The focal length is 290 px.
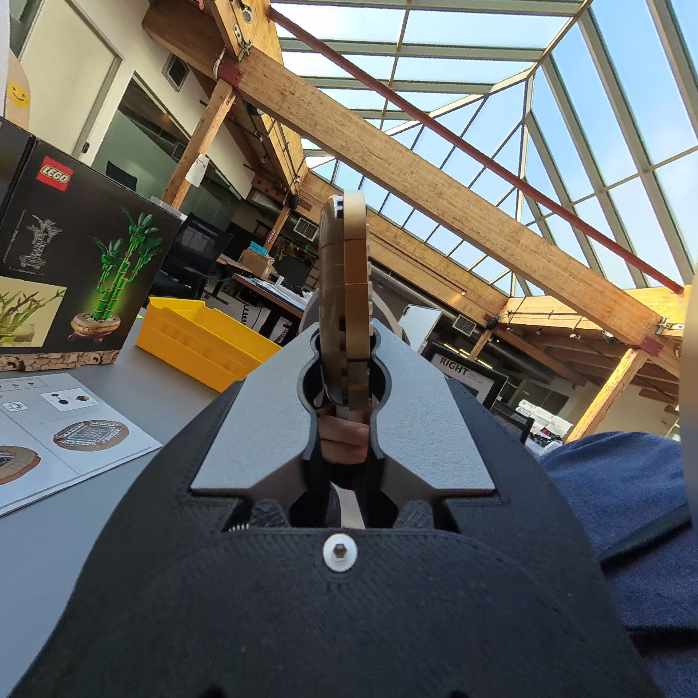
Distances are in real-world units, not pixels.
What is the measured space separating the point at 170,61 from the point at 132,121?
3.590ft

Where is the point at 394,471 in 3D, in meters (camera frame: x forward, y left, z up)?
(0.069, -0.011, -0.029)

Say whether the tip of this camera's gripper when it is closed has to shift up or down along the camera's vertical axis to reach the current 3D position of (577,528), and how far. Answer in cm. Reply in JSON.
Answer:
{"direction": "down", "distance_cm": 4.9}

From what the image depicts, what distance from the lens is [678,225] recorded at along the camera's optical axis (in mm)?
4544

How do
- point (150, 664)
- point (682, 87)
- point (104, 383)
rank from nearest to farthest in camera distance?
point (150, 664)
point (104, 383)
point (682, 87)

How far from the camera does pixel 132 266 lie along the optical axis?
0.425 metres

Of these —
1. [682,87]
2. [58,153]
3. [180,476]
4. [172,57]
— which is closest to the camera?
[180,476]

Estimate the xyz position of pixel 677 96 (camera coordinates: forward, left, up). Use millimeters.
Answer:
(3806, -4269, 3282)

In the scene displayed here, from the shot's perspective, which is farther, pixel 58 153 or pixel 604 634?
pixel 58 153

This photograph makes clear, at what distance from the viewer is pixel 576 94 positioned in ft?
15.854

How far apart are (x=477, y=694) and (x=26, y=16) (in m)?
5.662

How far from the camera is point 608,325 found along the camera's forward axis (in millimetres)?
4573

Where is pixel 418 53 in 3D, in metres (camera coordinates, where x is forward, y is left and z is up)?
(4.896, -1.170, 4.933)

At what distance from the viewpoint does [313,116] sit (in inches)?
163.44

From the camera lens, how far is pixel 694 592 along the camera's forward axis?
0.587 ft

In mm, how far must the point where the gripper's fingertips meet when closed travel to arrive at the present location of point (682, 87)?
6350

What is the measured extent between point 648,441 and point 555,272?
5270 millimetres

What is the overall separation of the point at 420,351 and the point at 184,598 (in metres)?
3.099

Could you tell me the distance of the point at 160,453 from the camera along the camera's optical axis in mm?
72

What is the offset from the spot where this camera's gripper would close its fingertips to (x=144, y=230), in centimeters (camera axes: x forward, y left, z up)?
(26.2, 28.8, 15.3)

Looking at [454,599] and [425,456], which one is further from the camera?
[425,456]

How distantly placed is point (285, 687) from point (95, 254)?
1.596 feet

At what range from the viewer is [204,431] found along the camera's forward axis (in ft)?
0.254

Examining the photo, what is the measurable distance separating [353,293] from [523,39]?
7.294 meters

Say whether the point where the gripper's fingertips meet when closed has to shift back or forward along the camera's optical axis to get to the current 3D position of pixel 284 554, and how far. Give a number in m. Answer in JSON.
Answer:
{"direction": "back", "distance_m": 0.103}

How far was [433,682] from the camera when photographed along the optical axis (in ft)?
0.124

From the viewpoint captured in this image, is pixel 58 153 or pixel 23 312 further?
pixel 23 312
